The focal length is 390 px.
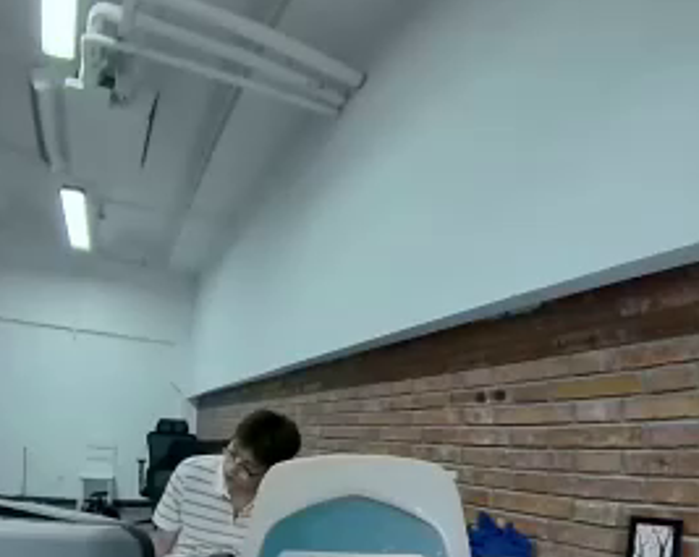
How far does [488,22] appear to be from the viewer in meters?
1.300

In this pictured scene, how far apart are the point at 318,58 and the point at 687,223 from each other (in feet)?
6.112

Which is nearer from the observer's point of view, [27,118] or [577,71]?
[577,71]

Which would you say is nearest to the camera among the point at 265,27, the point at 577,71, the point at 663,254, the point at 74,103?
the point at 663,254

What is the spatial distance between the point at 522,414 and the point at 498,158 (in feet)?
2.369

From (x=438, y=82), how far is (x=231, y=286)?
8.403ft

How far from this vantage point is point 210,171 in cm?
334.9

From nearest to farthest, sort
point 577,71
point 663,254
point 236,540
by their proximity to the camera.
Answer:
point 663,254
point 577,71
point 236,540

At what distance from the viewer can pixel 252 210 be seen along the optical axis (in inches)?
135.76

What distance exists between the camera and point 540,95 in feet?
3.363

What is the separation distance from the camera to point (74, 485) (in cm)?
352.5

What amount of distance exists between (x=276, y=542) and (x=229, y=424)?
139.72 inches

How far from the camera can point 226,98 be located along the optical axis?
2629mm

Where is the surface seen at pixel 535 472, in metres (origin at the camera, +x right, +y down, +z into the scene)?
(0.483, 0.479, 0.870)

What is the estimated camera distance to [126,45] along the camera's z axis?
1733 mm

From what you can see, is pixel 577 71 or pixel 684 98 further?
pixel 577 71

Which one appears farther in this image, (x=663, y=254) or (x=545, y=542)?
(x=545, y=542)

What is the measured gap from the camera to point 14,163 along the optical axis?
118.30 inches

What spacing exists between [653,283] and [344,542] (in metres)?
0.968

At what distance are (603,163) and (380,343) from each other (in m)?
0.966

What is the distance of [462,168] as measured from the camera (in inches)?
48.71

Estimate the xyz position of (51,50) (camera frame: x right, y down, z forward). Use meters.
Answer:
(-1.544, -1.284, 1.762)

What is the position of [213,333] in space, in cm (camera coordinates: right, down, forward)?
(-135.3, 51.3, 379.3)
